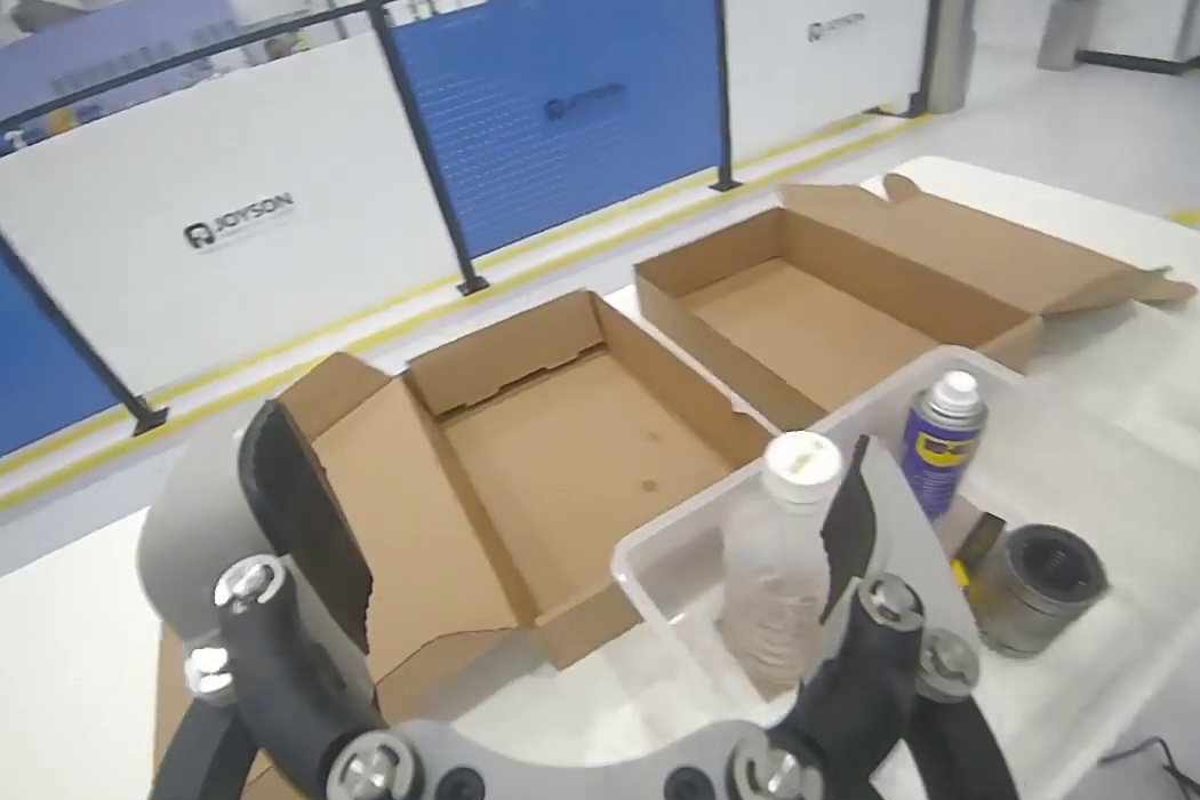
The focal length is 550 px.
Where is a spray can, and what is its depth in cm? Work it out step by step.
Pixel: (948, 415)
Edges: (906, 426), (971, 455)
Size in the image = sqrt((971 - 906)**2 + (455 - 426)**2) = 71 px
Actual size ~ 4.3 cm
Distance from the camera = focal length * actual size / size in the image = 550 * 4.3 / 71 = 33.3 cm
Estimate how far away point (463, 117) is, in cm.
213.2
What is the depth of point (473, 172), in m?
2.266
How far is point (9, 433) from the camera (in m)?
1.975
